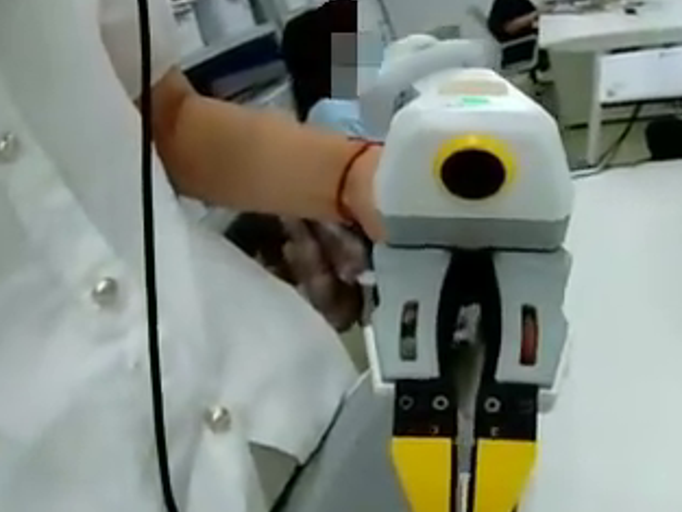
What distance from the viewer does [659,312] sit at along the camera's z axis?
0.385 meters

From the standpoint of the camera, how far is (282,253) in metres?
1.203

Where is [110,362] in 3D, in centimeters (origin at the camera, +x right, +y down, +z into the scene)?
(-10.3, 4.0, 17.9)

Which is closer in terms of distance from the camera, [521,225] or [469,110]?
[469,110]

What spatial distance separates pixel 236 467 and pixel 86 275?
11.3cm

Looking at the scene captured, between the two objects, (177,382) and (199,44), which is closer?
(177,382)

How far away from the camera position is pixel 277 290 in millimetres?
307

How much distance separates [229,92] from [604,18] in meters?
1.868

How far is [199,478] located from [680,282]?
48.9 cm

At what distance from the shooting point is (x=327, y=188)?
0.297m

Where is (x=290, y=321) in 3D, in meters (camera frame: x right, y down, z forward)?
(-0.032, 0.040, 0.290)

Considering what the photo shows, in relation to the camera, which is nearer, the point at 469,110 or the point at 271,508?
the point at 469,110

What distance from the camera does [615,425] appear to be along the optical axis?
0.316 metres

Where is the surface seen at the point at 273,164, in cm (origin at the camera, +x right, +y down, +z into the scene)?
(-4.8, -6.3, 31.5)

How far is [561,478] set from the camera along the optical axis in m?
0.305

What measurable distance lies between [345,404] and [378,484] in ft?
0.186

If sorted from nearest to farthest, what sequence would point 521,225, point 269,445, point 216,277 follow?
point 521,225 → point 269,445 → point 216,277

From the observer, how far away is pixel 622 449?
0.295m

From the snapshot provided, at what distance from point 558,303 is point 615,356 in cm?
28.3

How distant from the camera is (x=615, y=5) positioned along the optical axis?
2.180 metres

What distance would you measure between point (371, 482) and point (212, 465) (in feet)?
0.384

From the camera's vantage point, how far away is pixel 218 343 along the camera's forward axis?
23.1cm

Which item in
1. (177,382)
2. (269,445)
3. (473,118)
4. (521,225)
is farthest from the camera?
(269,445)
